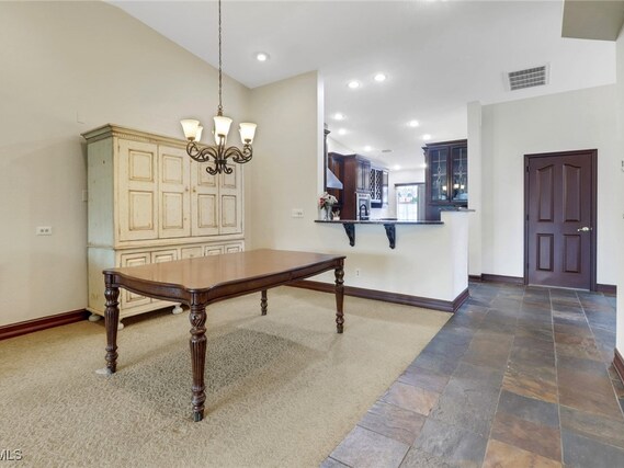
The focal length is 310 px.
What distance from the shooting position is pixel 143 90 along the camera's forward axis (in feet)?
12.8

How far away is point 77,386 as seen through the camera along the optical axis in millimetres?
2066

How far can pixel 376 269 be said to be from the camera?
4349 mm

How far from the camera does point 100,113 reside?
351 centimetres

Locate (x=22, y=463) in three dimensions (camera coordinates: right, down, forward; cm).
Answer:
(-135, 107, 140)

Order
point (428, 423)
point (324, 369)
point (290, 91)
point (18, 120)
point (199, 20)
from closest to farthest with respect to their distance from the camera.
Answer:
point (428, 423), point (324, 369), point (18, 120), point (199, 20), point (290, 91)

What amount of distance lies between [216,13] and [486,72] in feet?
12.2

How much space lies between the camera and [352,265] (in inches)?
178

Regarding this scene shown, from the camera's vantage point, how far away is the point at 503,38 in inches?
151

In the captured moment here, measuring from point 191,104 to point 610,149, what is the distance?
6136 mm

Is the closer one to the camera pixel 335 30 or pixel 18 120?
pixel 18 120

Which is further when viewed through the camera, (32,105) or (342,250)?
(342,250)

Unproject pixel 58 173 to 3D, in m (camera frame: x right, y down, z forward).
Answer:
(-2.71, -0.64, 3.23)

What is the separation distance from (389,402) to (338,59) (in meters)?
4.21

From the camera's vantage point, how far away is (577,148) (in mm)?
5003

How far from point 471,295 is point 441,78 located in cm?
325

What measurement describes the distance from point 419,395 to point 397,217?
35.5 feet

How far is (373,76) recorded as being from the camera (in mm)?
4845

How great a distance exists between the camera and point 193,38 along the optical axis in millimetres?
4111

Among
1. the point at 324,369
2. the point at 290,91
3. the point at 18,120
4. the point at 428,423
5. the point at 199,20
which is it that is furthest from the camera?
the point at 290,91

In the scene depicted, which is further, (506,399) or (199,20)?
(199,20)

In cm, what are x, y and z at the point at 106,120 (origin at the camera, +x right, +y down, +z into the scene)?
(-241, -133, 357)

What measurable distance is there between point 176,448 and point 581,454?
197 centimetres
